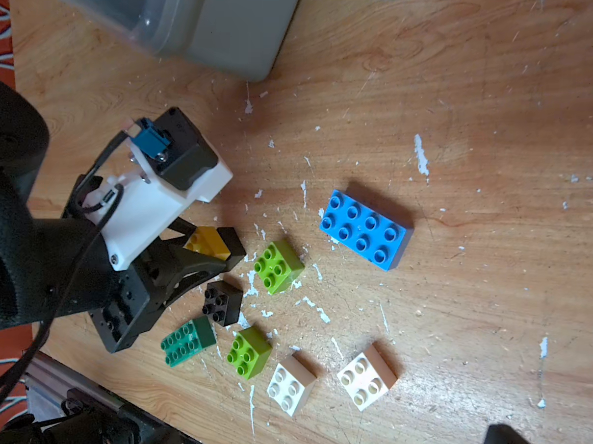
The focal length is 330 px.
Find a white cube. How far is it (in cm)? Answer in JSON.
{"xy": [366, 379], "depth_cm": 24.8}
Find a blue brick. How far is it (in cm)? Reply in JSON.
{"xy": [359, 228], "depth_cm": 24.0}
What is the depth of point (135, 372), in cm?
44.8
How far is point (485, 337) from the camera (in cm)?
22.0
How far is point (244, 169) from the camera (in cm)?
32.1
